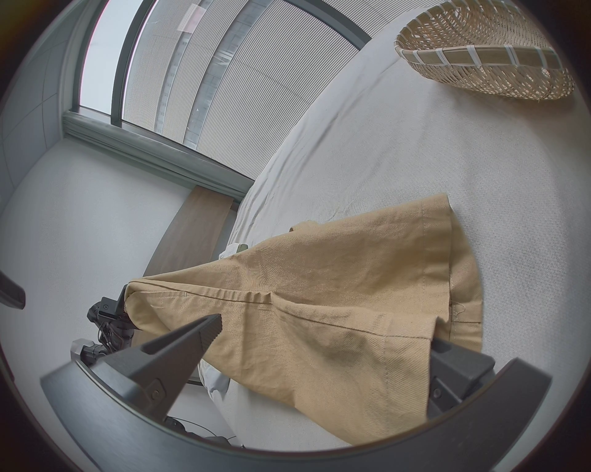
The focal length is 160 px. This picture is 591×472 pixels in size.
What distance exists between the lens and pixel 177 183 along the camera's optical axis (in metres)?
1.278

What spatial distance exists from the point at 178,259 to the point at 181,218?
13.81 inches

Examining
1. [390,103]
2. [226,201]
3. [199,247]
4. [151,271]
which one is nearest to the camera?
[390,103]

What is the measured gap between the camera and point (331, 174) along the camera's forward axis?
0.932 feet

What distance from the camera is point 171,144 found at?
3.522ft

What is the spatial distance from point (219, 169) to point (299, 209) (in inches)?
47.93

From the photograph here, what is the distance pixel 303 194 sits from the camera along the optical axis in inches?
14.19

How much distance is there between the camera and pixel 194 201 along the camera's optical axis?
1234 millimetres

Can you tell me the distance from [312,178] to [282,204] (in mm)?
138

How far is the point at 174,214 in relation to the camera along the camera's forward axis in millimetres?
1134

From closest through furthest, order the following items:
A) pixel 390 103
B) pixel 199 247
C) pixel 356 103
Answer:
1. pixel 390 103
2. pixel 356 103
3. pixel 199 247

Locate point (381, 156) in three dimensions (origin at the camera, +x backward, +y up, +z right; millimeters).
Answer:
(-189, 111, 119)

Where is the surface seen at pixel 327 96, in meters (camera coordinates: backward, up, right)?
(-0.565, 0.630, 0.147)

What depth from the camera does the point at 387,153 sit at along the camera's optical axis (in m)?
0.180

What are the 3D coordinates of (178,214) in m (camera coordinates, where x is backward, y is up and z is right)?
(-1.095, 0.180, -0.929)

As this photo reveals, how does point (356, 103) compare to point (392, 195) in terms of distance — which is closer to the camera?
point (392, 195)

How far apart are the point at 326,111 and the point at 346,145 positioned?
34.1cm

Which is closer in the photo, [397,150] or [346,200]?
[397,150]

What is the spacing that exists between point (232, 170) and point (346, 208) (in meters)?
1.362

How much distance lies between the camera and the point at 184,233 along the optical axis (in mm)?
1055

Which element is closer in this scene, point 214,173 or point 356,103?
point 356,103

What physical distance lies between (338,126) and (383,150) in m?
0.216

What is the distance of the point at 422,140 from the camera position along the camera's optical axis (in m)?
0.136
